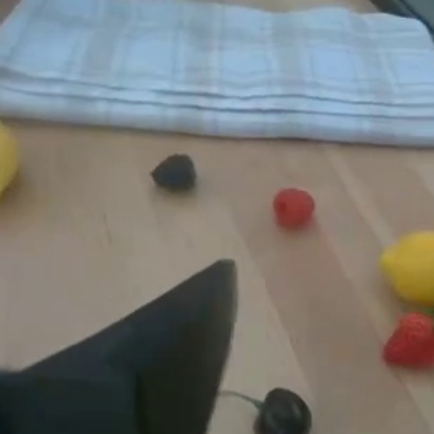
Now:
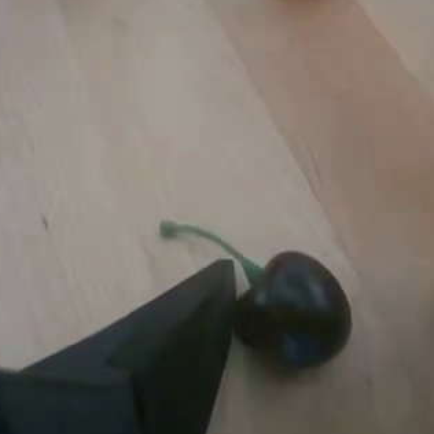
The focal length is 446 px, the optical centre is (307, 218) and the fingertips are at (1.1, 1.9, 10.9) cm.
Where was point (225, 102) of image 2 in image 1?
[250, 297]
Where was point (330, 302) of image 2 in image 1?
[302, 415]
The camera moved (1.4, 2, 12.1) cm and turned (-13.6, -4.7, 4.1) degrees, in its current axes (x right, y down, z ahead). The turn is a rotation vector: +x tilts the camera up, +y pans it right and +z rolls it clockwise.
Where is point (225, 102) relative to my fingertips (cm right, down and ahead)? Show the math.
Same point in image 1: (250, 297)
Lens distortion: small
Without the rotation = (250, 297) rotated by (13.6, 4.7, -4.1) degrees = (289, 193)
Shift in y = 193 − 102 = 91 px
Pixels from centre = 193 − 218 = -25 px
Depth = (focal length × move down − pixels from centre × move ahead) ÷ shift = (446 × 2 − (-25) × 12.1) ÷ 91 = (892 − (-302.5)) ÷ 91 = 1194.5 ÷ 91 = 13.1 cm
Right of the camera = (x − centre x) × depth ÷ focal length = (225 − 307) × 13.1 ÷ 446 = -2.4 cm
Down from the camera = (y − centre y) × depth ÷ focal length = (102 − 218) × 13.1 ÷ 446 = -3.4 cm
From the fingertips = (right, down, depth) − fingertips = (-2.4, -3.4, 13.1) − (1.1, 1.9, 10.9) = (-3.5, -5.3, 2.2) cm
Would closing now pinch that exact spot? no
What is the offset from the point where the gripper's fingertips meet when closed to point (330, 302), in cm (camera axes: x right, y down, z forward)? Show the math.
Same point in image 1: (302, 415)
Lens distortion: small, but the parallax is too slight for a reliable depth
Estimated depth ≈ 9.6 cm
Right of the camera = (x − centre x) × depth ÷ focal length = (330 − 307) × 9.6 ÷ 446 = 0.5 cm
Down from the camera = (y − centre y) × depth ÷ focal length = (302 − 218) × 9.6 ÷ 446 = 1.8 cm
From the fingertips = (right, down, depth) − fingertips = (0.5, 1.8, 9.6) − (1.1, 1.9, 10.9) = (-0.6, -0.1, -1.3) cm
Would closing now pinch that exact spot? yes
